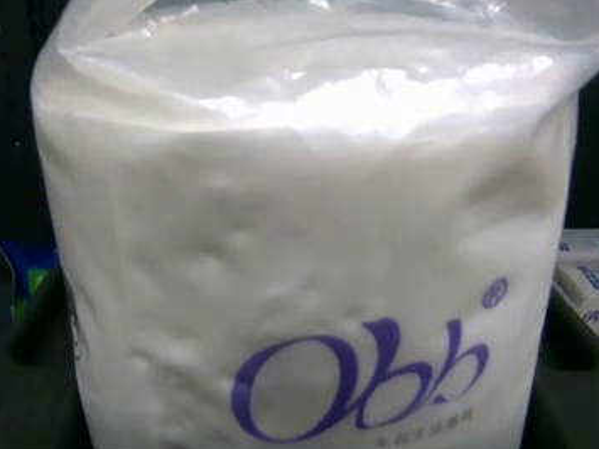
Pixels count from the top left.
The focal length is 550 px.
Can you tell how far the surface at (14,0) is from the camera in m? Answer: About 0.458m.
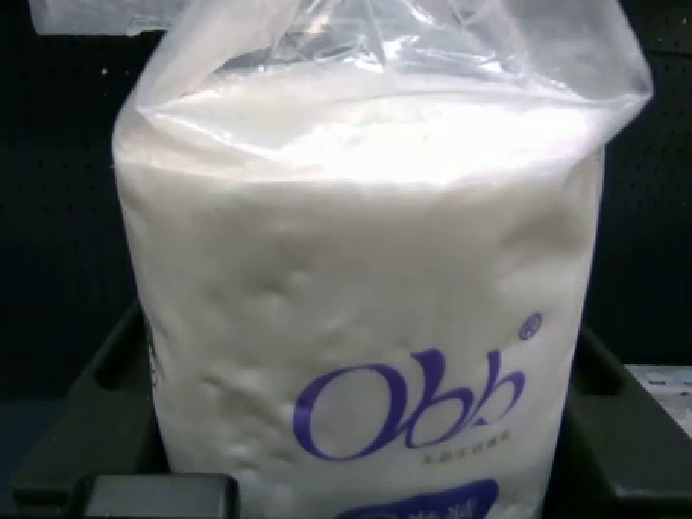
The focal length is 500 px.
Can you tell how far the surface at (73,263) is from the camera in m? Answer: About 0.548m.
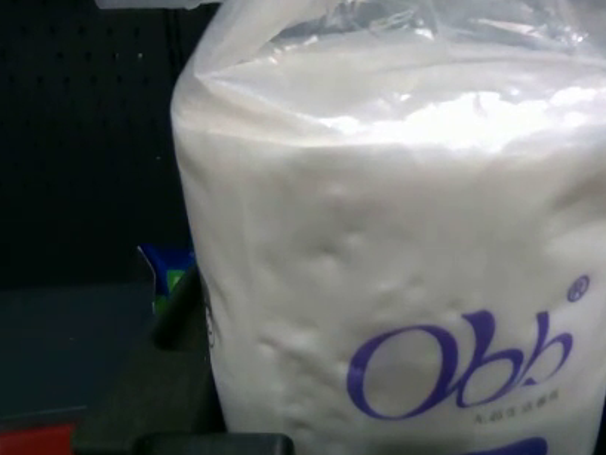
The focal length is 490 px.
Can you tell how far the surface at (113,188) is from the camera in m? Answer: About 0.569m.
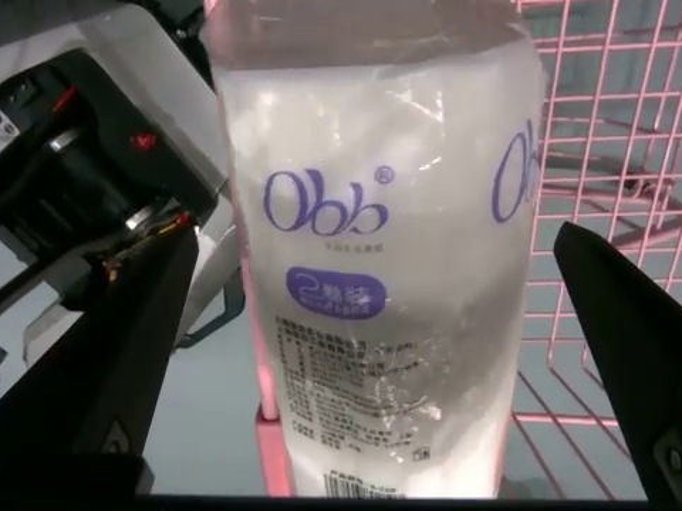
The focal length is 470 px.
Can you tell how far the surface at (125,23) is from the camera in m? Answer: About 0.562m.
